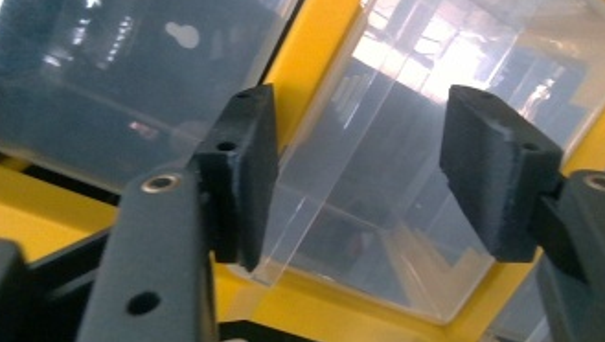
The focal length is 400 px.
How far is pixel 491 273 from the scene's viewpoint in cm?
13.2

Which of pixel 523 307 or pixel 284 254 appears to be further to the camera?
pixel 523 307

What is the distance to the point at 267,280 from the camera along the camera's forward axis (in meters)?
0.11

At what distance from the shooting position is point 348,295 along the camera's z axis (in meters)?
0.13

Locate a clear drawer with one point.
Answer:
[398, 127]

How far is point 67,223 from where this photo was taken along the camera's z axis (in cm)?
10.4

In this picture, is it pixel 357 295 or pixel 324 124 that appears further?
pixel 357 295

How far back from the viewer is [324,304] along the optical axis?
124 mm

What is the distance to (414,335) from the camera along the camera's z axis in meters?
0.13

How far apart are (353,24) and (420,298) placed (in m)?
0.09

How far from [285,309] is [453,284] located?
0.190ft

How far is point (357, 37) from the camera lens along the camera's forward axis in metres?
0.10

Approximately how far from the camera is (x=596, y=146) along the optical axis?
0.12 meters

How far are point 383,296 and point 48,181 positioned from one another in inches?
4.14

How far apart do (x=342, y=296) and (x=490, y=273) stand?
0.05m

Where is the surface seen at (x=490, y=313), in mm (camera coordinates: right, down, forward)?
(65, 49, 134)

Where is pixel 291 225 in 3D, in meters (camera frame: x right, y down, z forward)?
(-0.003, 0.014, 0.105)
